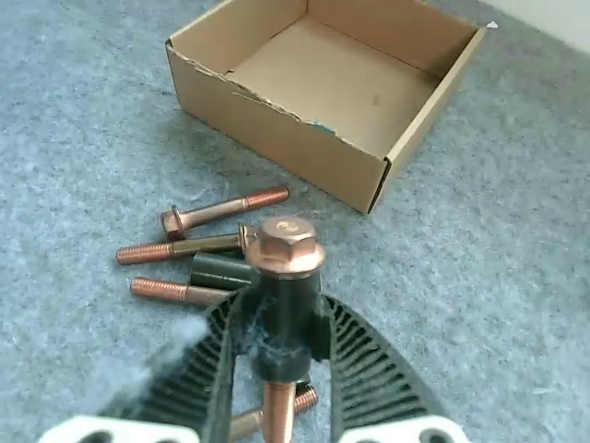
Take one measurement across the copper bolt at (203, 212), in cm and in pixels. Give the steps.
Real size ≈ 6.3 cm
Edge pixels: (163, 228), (266, 189)
Size in pixels = √((266 − 163)² + (228 − 189)²) = 110 px
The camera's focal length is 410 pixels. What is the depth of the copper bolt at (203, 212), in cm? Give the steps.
Distance from the camera = focal length × real size ÷ size in pixels = 410 × 6.3 ÷ 110 = 23.5 cm
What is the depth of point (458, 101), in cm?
31.7
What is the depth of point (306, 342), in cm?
10.6
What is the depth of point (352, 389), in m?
0.085
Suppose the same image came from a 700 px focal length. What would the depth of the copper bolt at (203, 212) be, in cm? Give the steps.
Distance from the camera = focal length × real size ÷ size in pixels = 700 × 6.3 ÷ 110 = 40.1 cm
